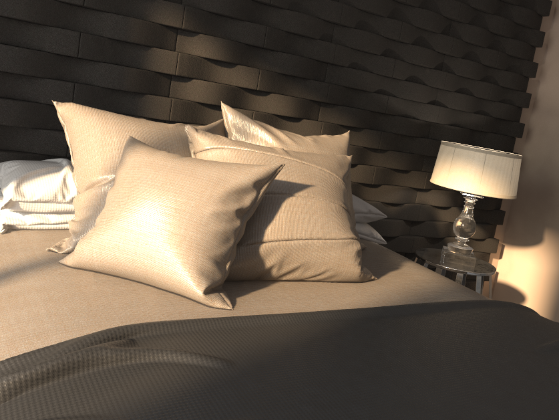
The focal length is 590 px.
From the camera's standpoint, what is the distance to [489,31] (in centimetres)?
345

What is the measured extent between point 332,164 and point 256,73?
89 cm

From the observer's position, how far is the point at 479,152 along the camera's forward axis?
2882 mm

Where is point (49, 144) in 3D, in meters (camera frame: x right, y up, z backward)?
(-0.91, 0.26, -2.40)

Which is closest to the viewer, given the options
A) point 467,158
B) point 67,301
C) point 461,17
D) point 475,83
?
point 67,301

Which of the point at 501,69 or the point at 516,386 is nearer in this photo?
the point at 516,386

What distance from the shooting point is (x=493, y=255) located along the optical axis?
407 cm

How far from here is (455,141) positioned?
3.49 metres

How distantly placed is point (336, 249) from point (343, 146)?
70 centimetres

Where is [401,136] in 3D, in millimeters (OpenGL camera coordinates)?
(702, 420, -3321)

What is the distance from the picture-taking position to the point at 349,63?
9.88 ft

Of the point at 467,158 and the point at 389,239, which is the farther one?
the point at 389,239

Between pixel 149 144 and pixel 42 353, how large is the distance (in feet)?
2.99

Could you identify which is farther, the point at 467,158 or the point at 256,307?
the point at 467,158

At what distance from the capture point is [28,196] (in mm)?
1970

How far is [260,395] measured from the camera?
3.69 feet

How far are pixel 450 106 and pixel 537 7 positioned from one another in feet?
3.05

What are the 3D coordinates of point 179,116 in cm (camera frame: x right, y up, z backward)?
(-44, 41, -262)

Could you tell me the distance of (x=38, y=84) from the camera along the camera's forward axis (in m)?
2.34

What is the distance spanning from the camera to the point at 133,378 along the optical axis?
3.71 feet

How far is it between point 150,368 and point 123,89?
1.58m

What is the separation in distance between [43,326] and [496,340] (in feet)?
3.75

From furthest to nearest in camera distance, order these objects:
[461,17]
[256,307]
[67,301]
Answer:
[461,17]
[256,307]
[67,301]
